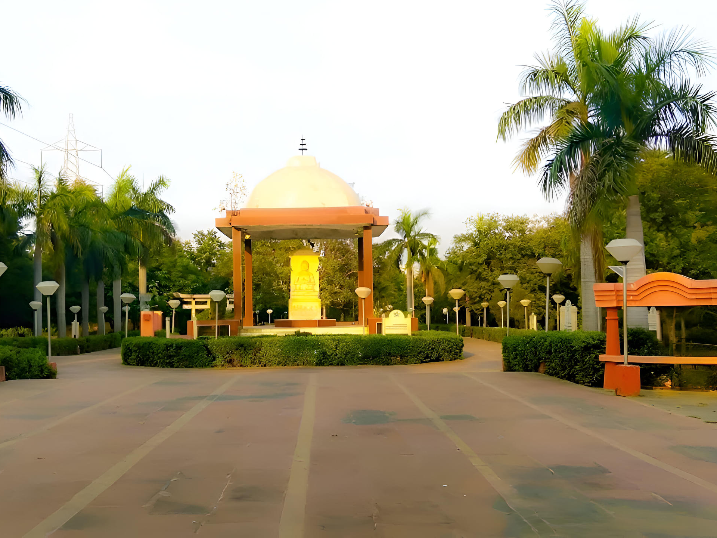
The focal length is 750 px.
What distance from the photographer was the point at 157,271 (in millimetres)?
56581

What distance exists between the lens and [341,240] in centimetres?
5562

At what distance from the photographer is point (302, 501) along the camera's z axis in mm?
6890

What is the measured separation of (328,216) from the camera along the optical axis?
102 feet

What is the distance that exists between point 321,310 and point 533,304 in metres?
14.5

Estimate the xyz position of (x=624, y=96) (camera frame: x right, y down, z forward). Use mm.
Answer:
(6610, -4283, 18990)

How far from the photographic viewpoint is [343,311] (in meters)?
62.4

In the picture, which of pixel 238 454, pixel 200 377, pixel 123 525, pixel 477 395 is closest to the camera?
pixel 123 525

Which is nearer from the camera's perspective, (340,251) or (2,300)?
(2,300)

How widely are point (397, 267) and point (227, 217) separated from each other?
24.0 m

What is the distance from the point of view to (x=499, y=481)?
306 inches

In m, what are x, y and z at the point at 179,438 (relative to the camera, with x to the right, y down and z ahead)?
(-2.48, 2.34, 10.32)

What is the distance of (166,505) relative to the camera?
667 centimetres

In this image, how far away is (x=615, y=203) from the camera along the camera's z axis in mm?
18916

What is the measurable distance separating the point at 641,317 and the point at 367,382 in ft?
22.6

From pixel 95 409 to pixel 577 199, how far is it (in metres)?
12.6

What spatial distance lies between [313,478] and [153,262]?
49033 millimetres

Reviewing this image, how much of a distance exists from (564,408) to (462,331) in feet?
141

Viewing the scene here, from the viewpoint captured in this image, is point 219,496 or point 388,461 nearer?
point 219,496

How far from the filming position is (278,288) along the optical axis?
53.9m

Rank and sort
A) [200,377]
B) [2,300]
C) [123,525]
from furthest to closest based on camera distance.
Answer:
[2,300] > [200,377] > [123,525]

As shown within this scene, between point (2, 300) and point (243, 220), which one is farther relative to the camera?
point (2, 300)

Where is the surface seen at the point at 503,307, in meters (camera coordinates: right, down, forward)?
(9.43, 2.53, 49.58)
